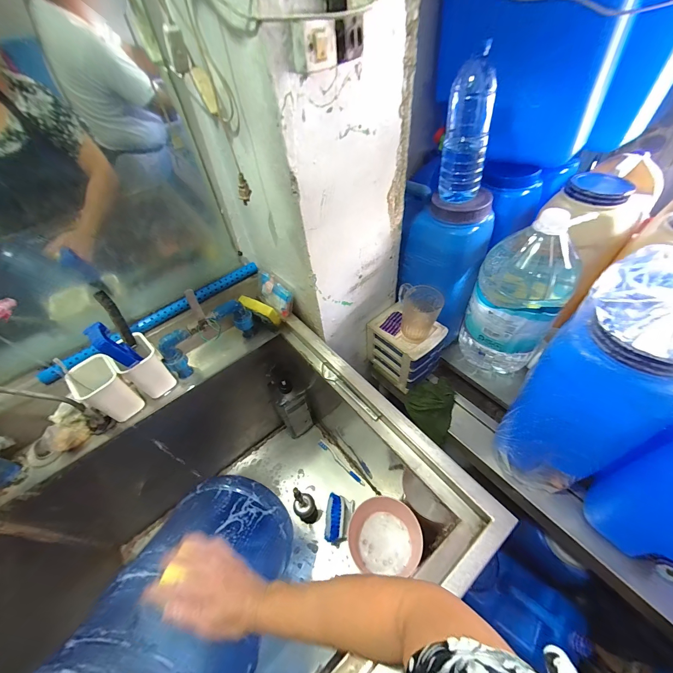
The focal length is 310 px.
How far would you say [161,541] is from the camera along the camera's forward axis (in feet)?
1.653

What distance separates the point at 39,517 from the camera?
2.103 feet

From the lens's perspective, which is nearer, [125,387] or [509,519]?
[509,519]

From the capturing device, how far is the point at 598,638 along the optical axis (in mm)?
1057

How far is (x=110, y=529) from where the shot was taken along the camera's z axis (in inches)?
29.62

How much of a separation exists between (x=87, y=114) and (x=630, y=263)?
2.175 m

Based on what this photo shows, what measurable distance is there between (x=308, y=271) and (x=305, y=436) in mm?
614

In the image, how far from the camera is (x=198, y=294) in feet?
2.388

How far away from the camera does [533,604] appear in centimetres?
74.8

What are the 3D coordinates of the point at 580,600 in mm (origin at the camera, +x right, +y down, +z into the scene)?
(852, 923, 1075)

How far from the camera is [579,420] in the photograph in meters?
0.487

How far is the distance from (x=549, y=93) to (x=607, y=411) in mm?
618

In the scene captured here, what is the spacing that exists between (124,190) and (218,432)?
3.359ft

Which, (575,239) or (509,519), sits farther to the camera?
(575,239)

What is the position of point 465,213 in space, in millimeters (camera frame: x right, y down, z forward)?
(274, -260, 652)

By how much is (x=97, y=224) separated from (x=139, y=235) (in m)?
0.633

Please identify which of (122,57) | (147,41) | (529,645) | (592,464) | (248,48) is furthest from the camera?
(122,57)

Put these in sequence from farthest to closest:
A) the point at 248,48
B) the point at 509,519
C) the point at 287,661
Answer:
the point at 287,661, the point at 509,519, the point at 248,48

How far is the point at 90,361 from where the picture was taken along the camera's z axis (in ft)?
1.929

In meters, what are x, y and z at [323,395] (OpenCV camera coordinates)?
(-0.039, 0.178, 0.935)

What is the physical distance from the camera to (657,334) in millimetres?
389

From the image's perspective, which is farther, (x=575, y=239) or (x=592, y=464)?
(x=575, y=239)

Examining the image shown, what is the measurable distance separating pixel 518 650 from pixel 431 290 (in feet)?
2.935
